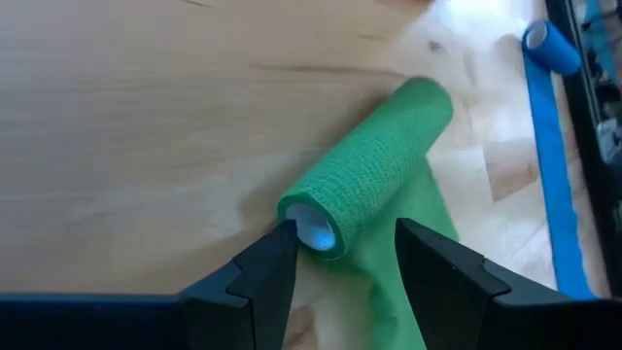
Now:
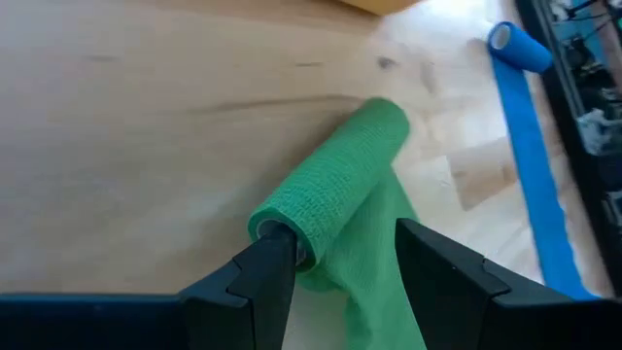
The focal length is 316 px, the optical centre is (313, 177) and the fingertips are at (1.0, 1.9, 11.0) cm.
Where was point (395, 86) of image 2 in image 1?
[440, 69]
